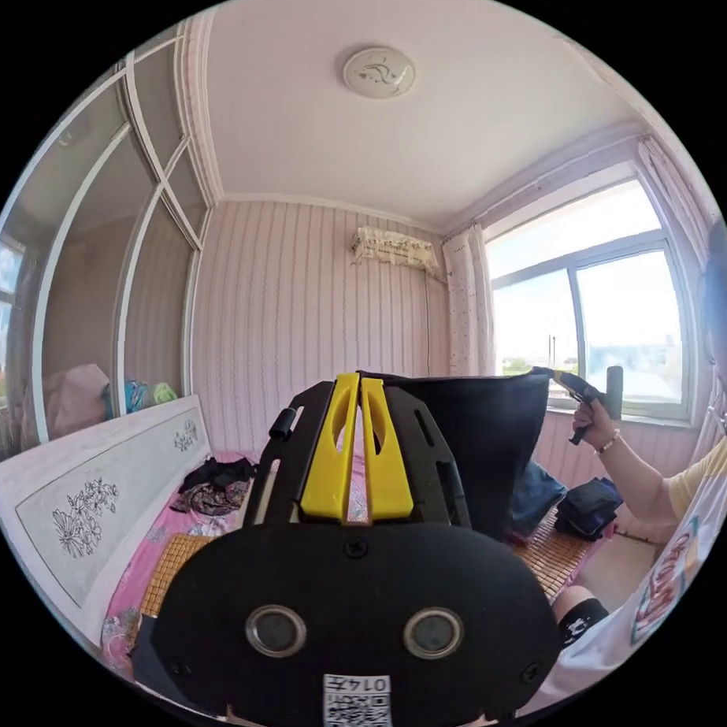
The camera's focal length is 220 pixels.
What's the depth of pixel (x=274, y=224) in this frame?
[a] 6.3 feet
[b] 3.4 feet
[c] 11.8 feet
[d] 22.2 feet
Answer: [a] 6.3 feet
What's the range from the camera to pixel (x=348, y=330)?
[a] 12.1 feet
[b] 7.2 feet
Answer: [b] 7.2 feet
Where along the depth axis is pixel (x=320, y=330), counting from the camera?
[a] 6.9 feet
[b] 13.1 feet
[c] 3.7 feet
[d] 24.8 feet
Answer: [a] 6.9 feet
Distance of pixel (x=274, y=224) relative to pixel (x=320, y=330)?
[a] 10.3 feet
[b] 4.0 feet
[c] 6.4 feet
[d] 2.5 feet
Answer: [b] 4.0 feet
